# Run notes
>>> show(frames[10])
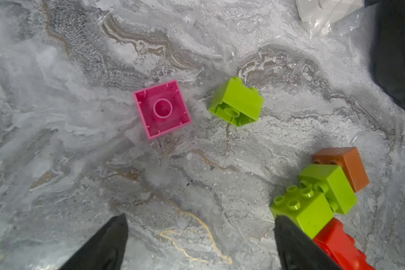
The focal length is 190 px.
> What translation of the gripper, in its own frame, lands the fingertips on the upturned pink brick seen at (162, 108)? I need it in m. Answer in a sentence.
To bring the fingertips to the upturned pink brick seen at (162, 108), the gripper must move 0.028 metres left, 0.031 metres up and 0.067 metres forward.
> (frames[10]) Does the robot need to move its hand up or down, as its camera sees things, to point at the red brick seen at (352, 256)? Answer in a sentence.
Seen from the hand camera, aiming at the red brick seen at (352, 256) calls for a shift down.
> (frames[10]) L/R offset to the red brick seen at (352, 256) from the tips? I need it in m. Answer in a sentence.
The side-to-side move that centers the gripper on the red brick seen at (352, 256) is 0.120 metres right.
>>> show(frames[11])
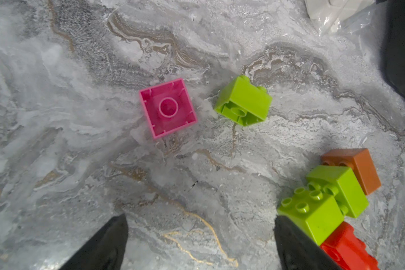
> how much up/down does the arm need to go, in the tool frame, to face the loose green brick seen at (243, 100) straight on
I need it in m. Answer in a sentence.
Looking through the wrist camera, the vertical separation between the gripper's forward line and the loose green brick seen at (243, 100) is 0.037 metres up.
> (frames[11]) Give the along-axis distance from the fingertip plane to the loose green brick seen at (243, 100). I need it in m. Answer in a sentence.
Measured along the approach axis, the fingertips are short of the loose green brick seen at (243, 100) by 0.067 metres.
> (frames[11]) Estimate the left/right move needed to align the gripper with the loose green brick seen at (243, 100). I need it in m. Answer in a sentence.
The TCP must translate sideways to align with the loose green brick seen at (243, 100), by 0.031 metres right.
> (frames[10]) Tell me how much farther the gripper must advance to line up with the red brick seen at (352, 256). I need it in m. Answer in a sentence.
Only counting the approach direction, the red brick seen at (352, 256) is forward of the fingertip plane by 0.027 metres.
